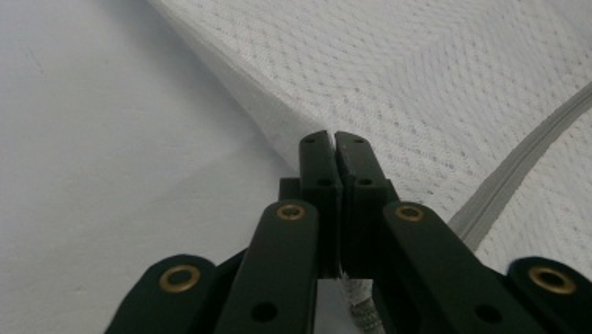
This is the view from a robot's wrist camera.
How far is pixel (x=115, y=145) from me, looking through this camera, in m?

Pixel (x=115, y=145) sits about 0.112 m away.

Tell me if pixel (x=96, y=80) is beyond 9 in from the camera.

no

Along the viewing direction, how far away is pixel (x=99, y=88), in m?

The depth is 0.118 m.

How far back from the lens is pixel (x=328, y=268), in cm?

I'd estimate 8.6 cm.

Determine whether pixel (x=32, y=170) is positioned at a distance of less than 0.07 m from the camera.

no

